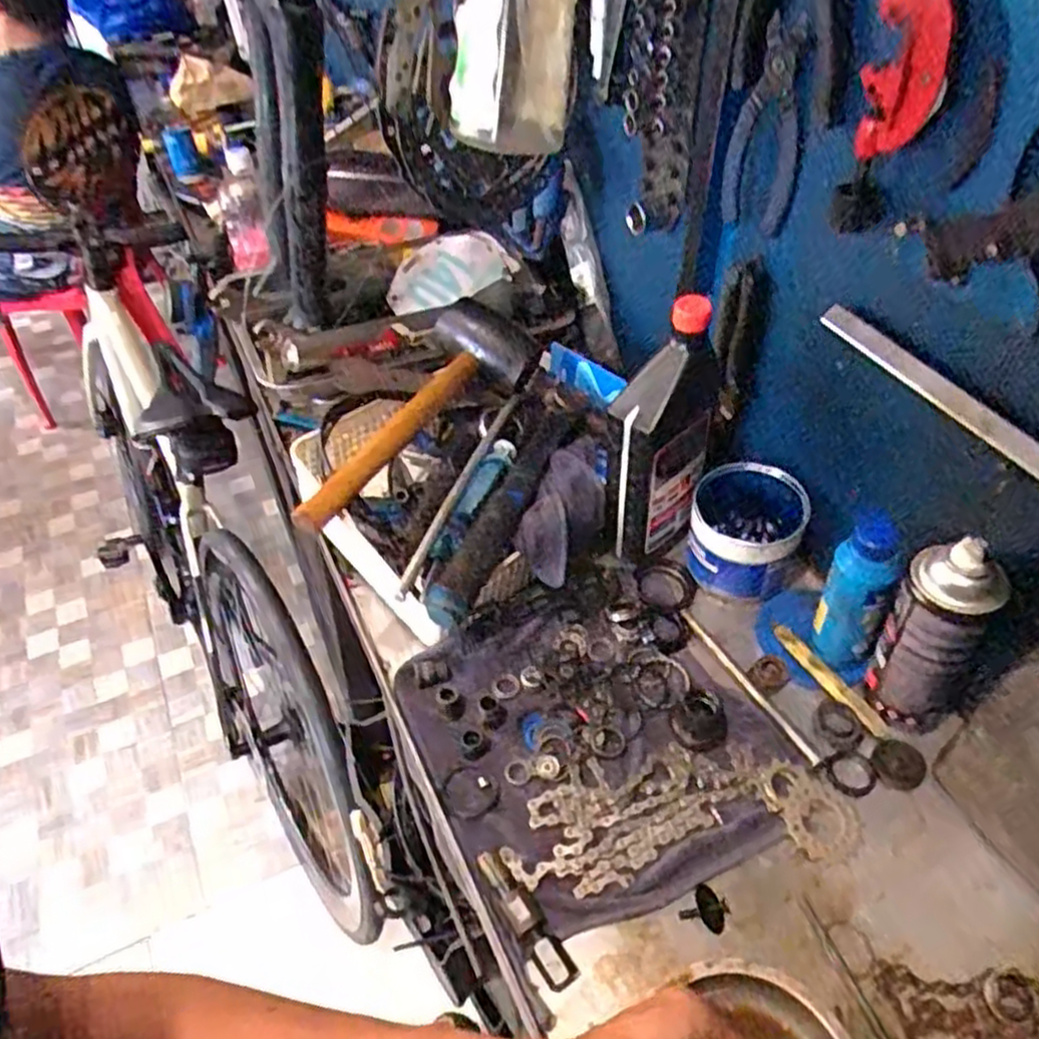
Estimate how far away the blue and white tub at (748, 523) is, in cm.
73.1
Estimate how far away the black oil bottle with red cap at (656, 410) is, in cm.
69.7
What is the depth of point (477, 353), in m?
0.721
